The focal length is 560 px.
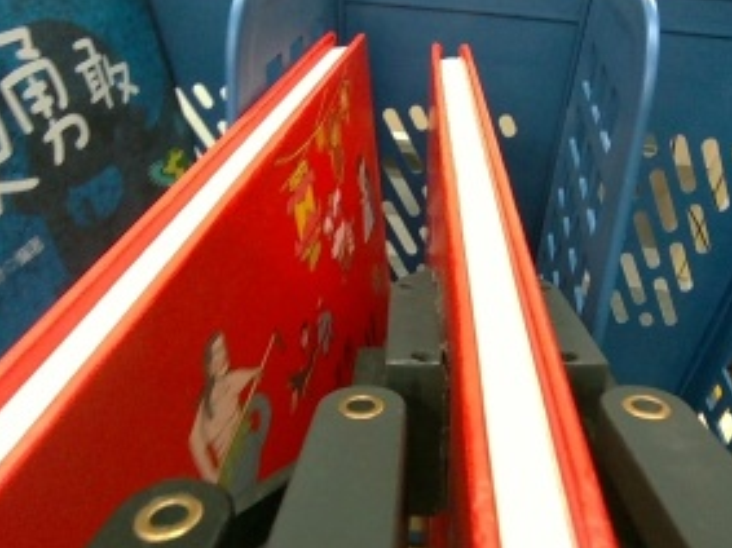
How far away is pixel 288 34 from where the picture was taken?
0.470 feet

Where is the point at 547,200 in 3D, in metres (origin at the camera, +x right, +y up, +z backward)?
(0.069, 0.028, -0.208)

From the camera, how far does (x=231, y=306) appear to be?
3.68 inches

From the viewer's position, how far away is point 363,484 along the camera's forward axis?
56 millimetres

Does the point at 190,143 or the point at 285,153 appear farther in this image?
the point at 190,143

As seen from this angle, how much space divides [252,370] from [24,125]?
102 millimetres

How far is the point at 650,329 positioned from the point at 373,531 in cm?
22.1

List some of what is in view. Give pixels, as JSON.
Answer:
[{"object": "thin red book", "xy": [490, 360]}]

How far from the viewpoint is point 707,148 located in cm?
18.5

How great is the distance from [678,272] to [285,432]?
0.183 metres

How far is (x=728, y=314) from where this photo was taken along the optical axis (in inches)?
8.44

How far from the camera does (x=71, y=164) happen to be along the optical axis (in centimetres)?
16.8

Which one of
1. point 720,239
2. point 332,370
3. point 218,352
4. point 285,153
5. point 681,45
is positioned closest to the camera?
point 218,352

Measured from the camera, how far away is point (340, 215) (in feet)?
0.505

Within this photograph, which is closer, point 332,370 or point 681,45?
point 332,370

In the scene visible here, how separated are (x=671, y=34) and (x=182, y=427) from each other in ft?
0.594

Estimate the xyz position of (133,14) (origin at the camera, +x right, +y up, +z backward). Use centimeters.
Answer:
(-7.5, 8.5, -19.1)

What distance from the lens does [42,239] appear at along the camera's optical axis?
160 mm
